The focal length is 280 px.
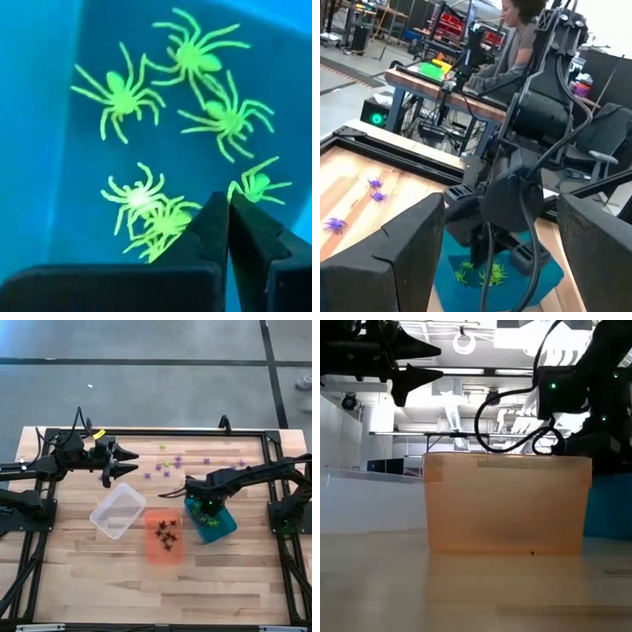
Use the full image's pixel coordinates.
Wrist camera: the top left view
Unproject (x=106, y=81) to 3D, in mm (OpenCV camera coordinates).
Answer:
(-18, -28, 110)

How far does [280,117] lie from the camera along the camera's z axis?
0.101 metres

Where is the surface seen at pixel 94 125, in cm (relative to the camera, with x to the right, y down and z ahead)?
(-2.4, -1.2, 11.8)

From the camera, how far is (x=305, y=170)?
4.20 inches

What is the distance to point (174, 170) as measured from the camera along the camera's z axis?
118mm

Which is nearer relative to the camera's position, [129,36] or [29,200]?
[129,36]

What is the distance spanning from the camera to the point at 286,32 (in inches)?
3.57

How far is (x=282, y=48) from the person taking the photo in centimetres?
9.3

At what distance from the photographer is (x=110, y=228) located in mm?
135

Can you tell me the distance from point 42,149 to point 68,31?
0.161 feet

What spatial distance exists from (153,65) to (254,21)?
0.127 feet

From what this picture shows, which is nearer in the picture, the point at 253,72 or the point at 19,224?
the point at 253,72

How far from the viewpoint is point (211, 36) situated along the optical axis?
0.096 meters

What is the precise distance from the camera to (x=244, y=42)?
95 millimetres

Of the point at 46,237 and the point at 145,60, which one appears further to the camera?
the point at 46,237

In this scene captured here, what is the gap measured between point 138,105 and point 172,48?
0.080ft
